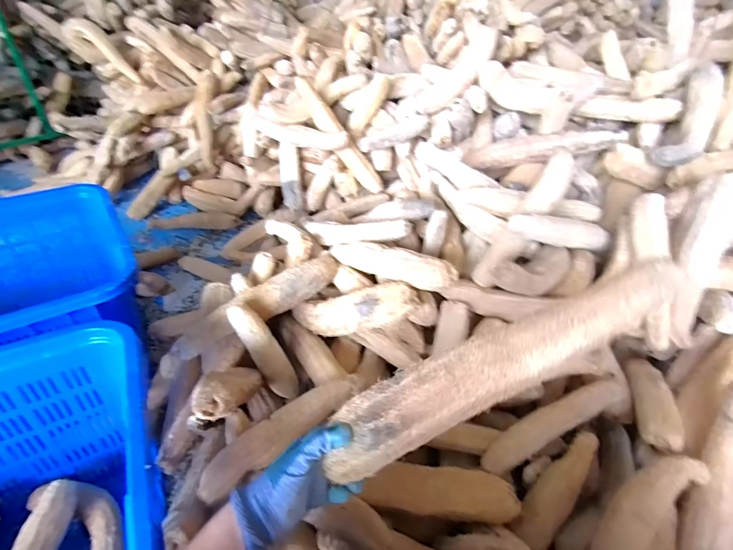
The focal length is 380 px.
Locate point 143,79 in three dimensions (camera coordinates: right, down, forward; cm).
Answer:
(-115.0, -100.9, 198.3)

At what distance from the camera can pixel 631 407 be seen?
0.818 meters

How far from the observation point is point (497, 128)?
4.616ft

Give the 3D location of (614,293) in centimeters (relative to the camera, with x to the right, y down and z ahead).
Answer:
(24.0, 1.8, 37.2)

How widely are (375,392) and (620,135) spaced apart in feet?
3.462

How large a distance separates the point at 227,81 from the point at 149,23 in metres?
0.417

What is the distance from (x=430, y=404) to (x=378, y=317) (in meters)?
0.483

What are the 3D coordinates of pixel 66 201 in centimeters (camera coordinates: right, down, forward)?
(-89.6, -22.0, 114.7)

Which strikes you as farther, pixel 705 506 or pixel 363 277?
pixel 363 277

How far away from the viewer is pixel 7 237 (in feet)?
3.664

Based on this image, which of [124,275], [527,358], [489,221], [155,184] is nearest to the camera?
[527,358]

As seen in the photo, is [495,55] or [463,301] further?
[495,55]

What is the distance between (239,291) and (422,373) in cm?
66.7

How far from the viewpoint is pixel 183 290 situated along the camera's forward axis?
1419 mm

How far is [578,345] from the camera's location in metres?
0.371

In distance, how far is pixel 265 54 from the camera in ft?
6.489

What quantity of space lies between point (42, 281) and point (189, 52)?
1.418 metres

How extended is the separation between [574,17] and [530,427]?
2434 mm

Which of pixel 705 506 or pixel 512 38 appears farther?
pixel 512 38

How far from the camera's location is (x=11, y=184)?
6.932ft

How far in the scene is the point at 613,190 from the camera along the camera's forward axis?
114.8cm

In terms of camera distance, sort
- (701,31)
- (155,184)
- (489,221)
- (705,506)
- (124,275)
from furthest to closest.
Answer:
(155,184) → (701,31) → (489,221) → (124,275) → (705,506)

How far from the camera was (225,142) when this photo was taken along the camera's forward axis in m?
2.084
